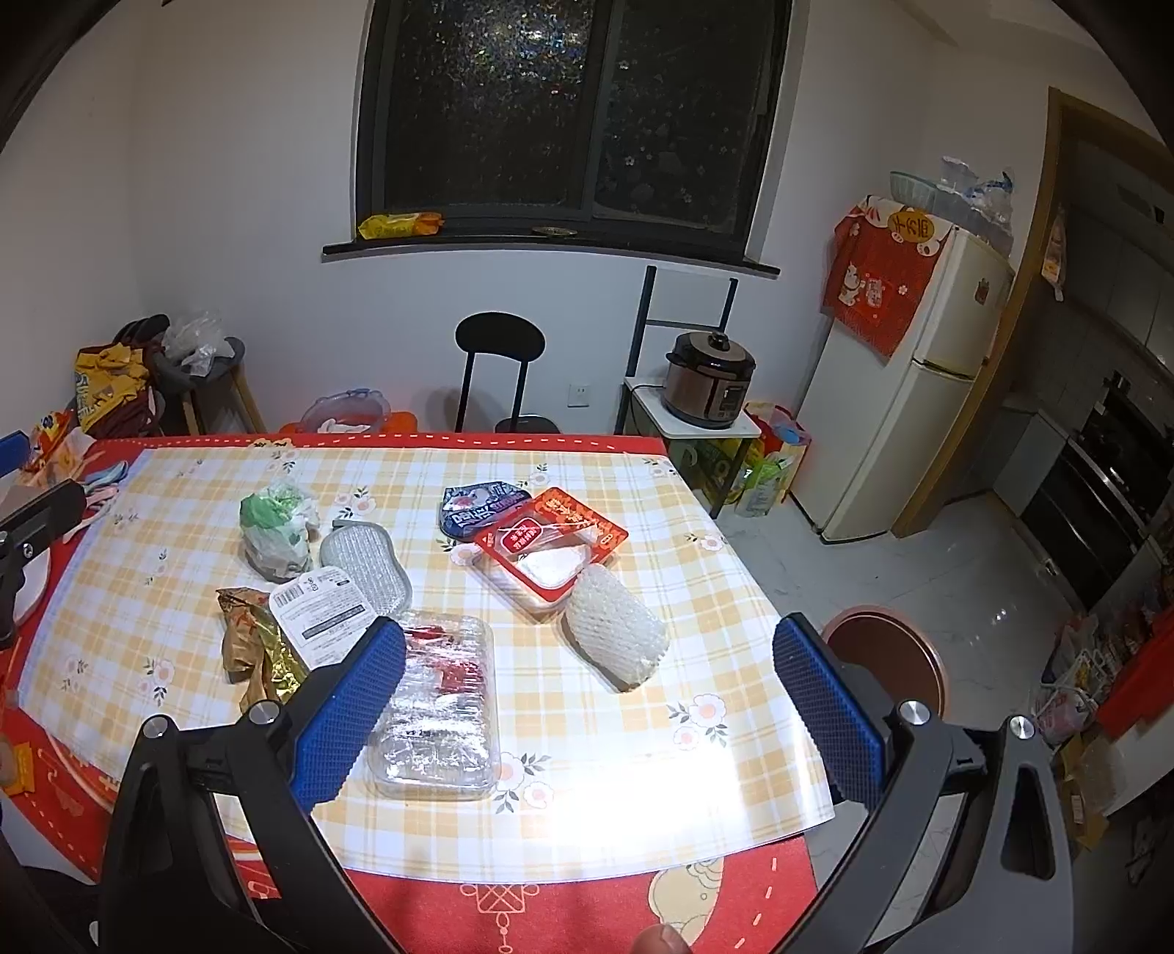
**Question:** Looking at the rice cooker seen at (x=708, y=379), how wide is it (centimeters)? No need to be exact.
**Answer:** 27 centimeters

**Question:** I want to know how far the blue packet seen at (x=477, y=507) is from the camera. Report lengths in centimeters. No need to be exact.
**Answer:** 59 centimeters

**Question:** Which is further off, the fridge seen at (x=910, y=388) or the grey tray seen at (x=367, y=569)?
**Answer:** The fridge

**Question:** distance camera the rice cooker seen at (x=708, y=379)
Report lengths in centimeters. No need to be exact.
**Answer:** 131 centimeters

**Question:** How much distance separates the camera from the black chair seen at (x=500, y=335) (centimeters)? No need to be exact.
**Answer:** 112 centimeters

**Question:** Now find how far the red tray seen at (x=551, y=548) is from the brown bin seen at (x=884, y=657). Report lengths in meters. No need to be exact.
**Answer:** 0.58 meters

